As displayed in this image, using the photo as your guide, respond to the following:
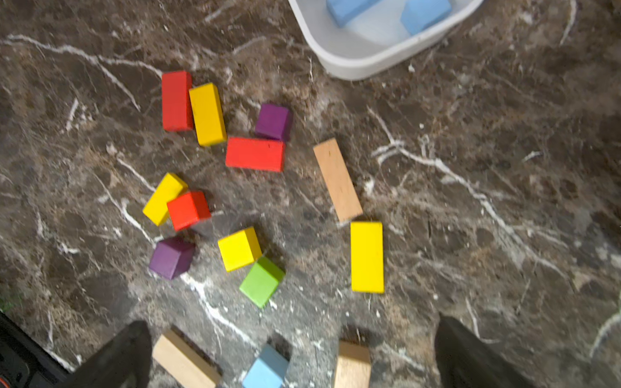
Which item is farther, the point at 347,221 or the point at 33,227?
the point at 33,227

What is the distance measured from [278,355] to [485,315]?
0.662 feet

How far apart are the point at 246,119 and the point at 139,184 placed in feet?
0.477

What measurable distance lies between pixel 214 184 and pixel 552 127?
0.342 metres

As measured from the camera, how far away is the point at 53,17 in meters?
0.340

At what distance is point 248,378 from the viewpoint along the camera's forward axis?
28.1 centimetres

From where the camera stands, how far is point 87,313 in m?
0.332

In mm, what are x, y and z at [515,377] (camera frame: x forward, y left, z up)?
(75, -48, -40)

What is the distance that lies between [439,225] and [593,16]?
0.236 metres

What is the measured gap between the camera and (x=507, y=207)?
0.288 metres

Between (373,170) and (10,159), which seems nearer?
(373,170)

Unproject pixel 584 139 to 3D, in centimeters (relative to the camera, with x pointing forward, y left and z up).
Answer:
(28.2, -25.4, 4.9)

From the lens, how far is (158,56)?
0.325 m

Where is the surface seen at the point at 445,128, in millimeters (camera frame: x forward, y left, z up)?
(294, -134, 62)

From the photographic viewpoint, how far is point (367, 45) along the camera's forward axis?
29.9 centimetres

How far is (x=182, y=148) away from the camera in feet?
1.053

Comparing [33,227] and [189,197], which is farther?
[33,227]

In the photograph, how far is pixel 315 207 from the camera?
30.6cm

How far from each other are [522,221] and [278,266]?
0.782ft

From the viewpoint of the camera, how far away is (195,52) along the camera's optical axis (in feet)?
1.051

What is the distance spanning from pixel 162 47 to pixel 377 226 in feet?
1.022
